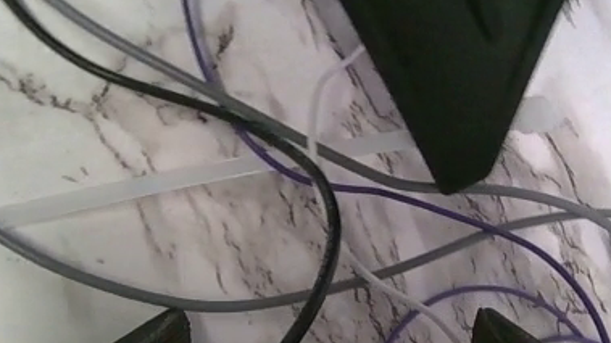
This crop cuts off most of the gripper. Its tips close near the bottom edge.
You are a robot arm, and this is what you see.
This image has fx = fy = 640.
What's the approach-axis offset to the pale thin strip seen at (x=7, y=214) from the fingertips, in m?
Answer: Estimated 0.014 m.
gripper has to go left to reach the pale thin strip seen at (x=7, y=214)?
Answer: yes
